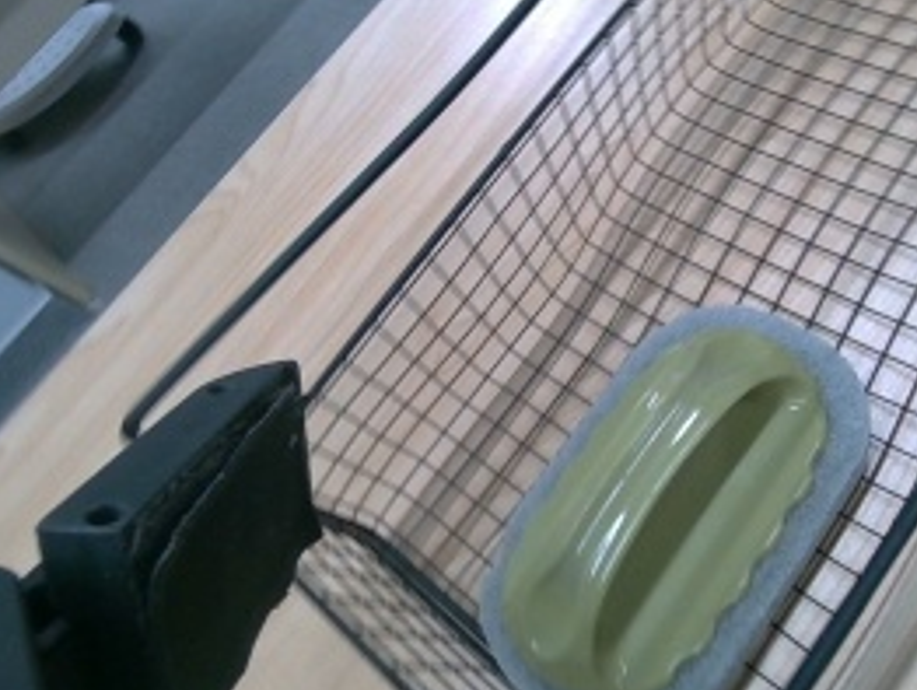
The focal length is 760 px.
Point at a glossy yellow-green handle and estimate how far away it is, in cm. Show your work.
Pixel: (680, 485)
Endpoints: (553, 685), (774, 345)
Size in the image = sqrt((774 - 553)^2 + (685 - 345)^2) = 406 px
Actual size ≈ 11.0 cm
Distance = focal length * actual size / size in the image = 760 * 11.0 / 406 = 20.6 cm
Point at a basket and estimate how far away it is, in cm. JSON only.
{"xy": [841, 138], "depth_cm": 27.9}
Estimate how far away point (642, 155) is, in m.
0.307
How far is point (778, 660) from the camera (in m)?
0.217
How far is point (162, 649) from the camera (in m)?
0.064
